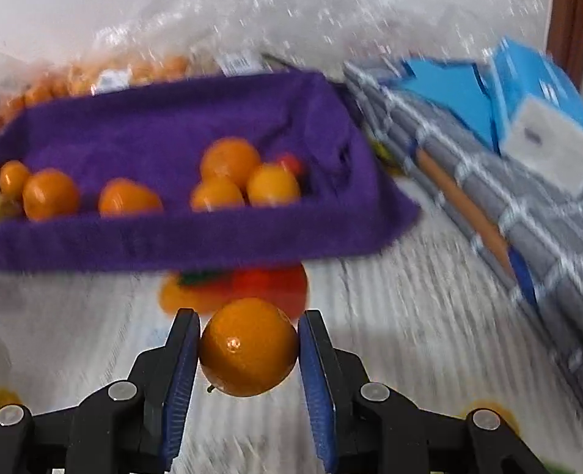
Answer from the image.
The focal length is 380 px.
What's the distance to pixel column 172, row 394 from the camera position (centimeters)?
approx. 7.6 centimeters
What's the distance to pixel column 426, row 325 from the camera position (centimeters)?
approx. 18.7 centimeters
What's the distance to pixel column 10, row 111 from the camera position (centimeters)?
approx. 34.9 centimeters
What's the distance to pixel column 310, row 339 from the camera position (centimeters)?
approx. 10.2 centimeters
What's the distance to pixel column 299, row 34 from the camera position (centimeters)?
approx. 39.3 centimeters
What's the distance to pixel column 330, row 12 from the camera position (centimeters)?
approx. 39.9 centimeters
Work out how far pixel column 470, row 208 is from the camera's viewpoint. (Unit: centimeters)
approx. 21.4 centimeters
